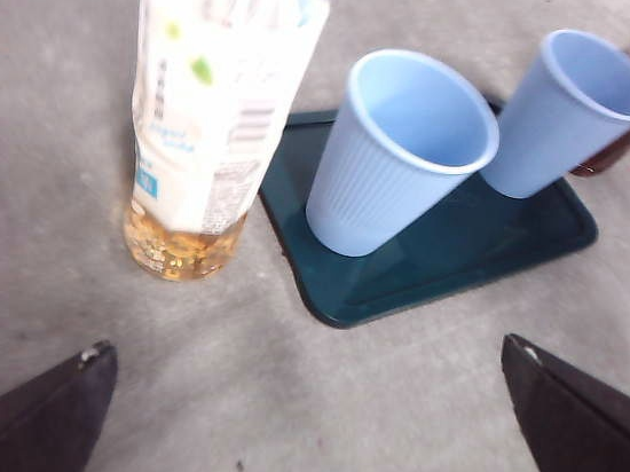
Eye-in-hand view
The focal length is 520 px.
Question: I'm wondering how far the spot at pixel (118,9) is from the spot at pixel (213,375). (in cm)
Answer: Roughly 30.3 cm.

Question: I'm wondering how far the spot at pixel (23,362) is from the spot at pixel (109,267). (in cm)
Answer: Roughly 6.6 cm.

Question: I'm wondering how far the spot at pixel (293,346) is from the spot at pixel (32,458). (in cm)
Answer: Roughly 22.3 cm.

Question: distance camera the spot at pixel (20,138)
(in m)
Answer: I'd estimate 0.325 m.

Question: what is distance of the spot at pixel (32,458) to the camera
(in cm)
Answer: Around 9.2 cm.

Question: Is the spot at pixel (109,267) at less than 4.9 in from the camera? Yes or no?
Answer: no

